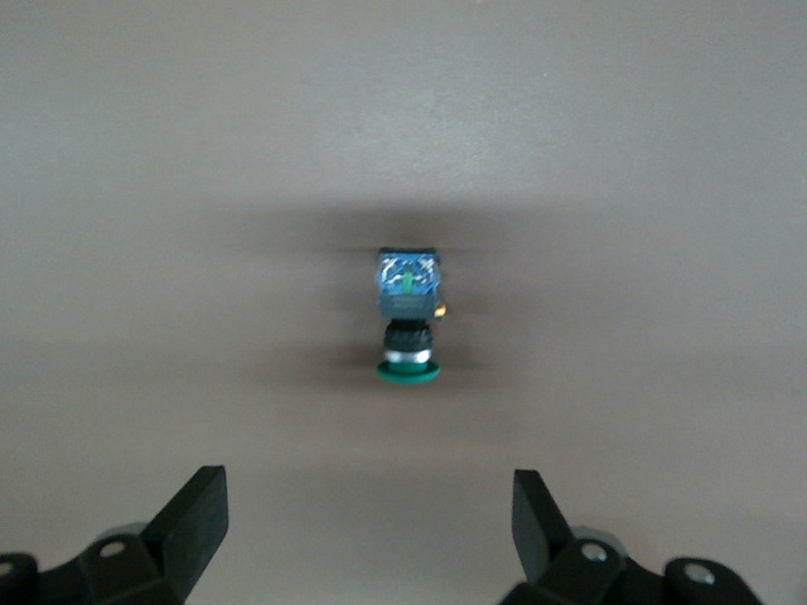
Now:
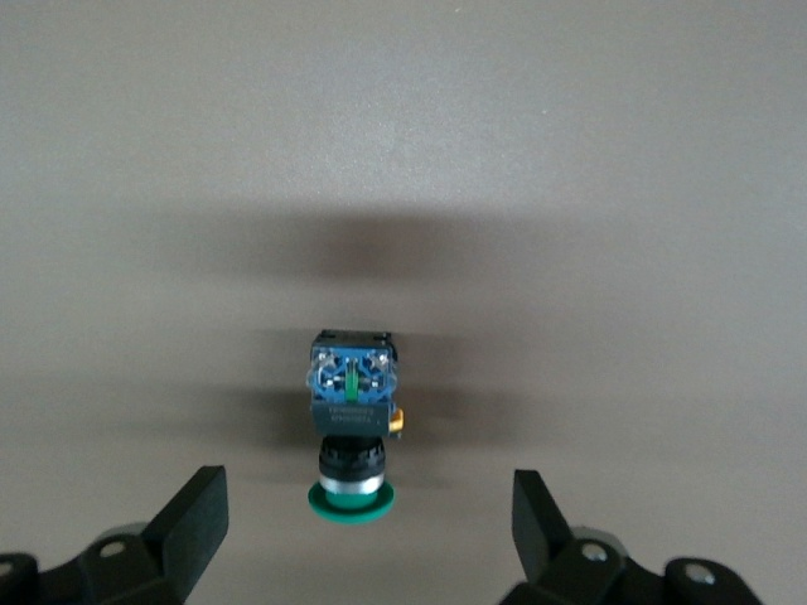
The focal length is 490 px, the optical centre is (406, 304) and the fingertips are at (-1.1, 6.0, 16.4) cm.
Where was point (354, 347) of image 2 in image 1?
[409, 252]
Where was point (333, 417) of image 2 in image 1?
[395, 305]
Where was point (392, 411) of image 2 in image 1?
[437, 302]
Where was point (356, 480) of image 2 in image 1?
[412, 351]
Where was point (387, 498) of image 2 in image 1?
[434, 367]
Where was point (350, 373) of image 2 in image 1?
[406, 272]
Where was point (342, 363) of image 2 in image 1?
[401, 265]
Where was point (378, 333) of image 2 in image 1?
[426, 248]
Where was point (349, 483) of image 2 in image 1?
[407, 353]
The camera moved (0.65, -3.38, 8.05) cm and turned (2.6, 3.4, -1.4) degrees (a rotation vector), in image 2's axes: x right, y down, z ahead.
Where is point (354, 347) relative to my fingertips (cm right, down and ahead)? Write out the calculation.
Same point in image 1: (409, 252)
Lens distortion: small
With the camera's turn undone = (409, 252) rotated by (-2.6, -3.4, 1.4) degrees = (381, 274)
Parallax in y = 274 − 347 = -73 px
Pixels from centre = 274 − 304 = -30 px
Depth = (focal length × move down − pixels from centre × move ahead) ÷ parallax = (490 × (-3.38) − (-30) × 8.05) ÷ (-73) = (-1656.2 − (-241.5)) ÷ (-73) = -1414.7 ÷ (-73) = 19.4 cm
Right of the camera = (x − centre x) × depth ÷ focal length = (354 − 406) × 19.4 ÷ 490 = -2.1 cm
Down from the camera = (y − centre y) × depth ÷ focal length = (347 − 304) × 19.4 ÷ 490 = 1.7 cm
From the fingertips = (right, down, depth) − fingertips = (-2.1, 1.7, 19.4) − (-1.1, 6.0, 16.4) = (-1.0, -4.3, 3.0) cm
Would the fingertips close on that exact spot? no
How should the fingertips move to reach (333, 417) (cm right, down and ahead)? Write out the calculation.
Same point in image 1: (395, 305)
Lens distortion: small
With the camera's turn undone = (395, 305) rotated by (-2.6, -3.4, 1.4) degrees = (366, 327)
Parallax in y = 327 − 417 = -90 px
Pixels from centre = 327 − 304 = 23 px
Depth = (focal length × move down − pixels from centre × move ahead) ÷ parallax = (490 × (-3.38) − 23 × 8.05) ÷ (-90) = (-1656.2 − 185.15) ÷ (-90) = -1841.35 ÷ (-90) = 20.5 cm
Right of the camera = (x − centre x) × depth ÷ focal length = (333 − 406) × 20.5 ÷ 490 = -3.1 cm
Down from the camera = (y − centre y) × depth ÷ focal length = (417 − 304) × 20.5 ÷ 490 = 4.7 cm
From the fingertips = (right, down, depth) − fingertips = (-3.1, 4.7, 20.5) − (-1.1, 6.0, 16.4) = (-2.0, -1.3, 4.1) cm
Would the fingertips close on that exact spot? no
